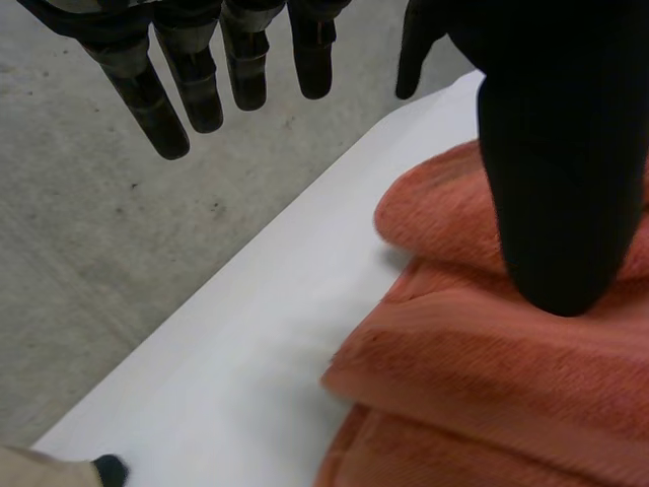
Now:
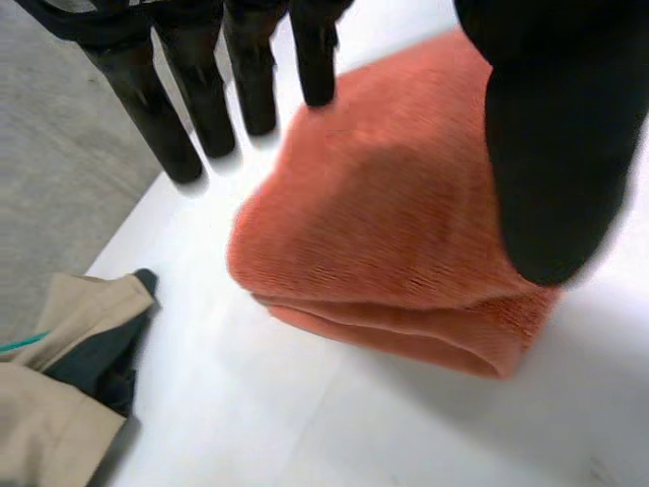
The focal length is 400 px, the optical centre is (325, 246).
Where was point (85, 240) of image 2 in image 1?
[51, 395]
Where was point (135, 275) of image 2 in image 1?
[96, 464]
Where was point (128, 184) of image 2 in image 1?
[126, 327]
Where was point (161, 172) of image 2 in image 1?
[169, 318]
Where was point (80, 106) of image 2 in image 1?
[97, 234]
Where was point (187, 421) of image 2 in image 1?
out of view
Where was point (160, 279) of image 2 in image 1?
[132, 473]
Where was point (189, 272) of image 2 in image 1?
[178, 470]
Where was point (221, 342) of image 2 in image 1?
out of view
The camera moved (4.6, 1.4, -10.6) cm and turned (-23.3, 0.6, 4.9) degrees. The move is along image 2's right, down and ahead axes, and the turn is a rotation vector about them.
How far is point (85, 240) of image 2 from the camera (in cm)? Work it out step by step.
In image 1: (51, 395)
Lens distortion: small
Corrected for the turn = (51, 395) rotated by (23.3, -0.6, -4.9) degrees = (71, 248)
Parallax in x = 71 − 85 = -14 px
Pixels from centre = 71 − 325 = -254 px
Depth = (focal length × move right − pixels from centre × move ahead) / parallax = (400 × 4.6 − (-254) × (-10.6)) / (-14) = (1840 − 2692.4) / (-14) = -852.4 / (-14) = 60.9 cm
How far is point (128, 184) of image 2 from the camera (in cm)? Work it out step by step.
In image 1: (126, 327)
Lens distortion: small
Corrected for the turn = (126, 327) rotated by (23.3, -0.6, -4.9) degrees = (123, 179)
Parallax in x = 123 − 128 = -5 px, too small to triangulate
Depth ≈ 63.3 cm
